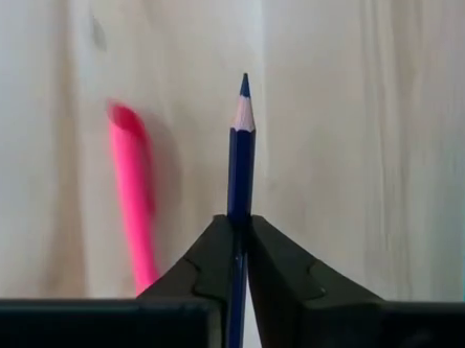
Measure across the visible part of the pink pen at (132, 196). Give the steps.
Actual span ≈ 1.5 cm
Edge pixels: (120, 198), (152, 194)
Span in the image = √((152 - 120)² + (198 - 194)²) = 32 px
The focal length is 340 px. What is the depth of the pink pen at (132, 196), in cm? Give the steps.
Depth = focal length × actual span / span in the image = 340 × 1.5 / 32 = 15.9 cm
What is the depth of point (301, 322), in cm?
6.0
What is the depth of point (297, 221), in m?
0.162
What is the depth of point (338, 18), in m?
0.158
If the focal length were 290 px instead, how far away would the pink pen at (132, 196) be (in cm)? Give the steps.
Depth = focal length × actual span / span in the image = 290 × 1.5 / 32 = 13.6 cm
